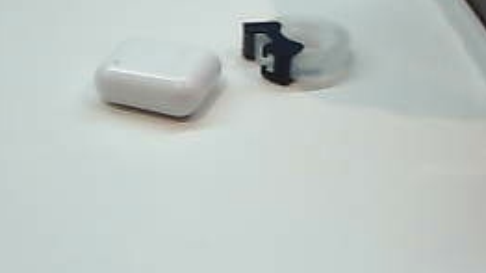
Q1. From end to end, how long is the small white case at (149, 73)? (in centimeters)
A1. around 5.3 cm

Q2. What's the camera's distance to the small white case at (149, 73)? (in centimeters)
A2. around 39.2 cm

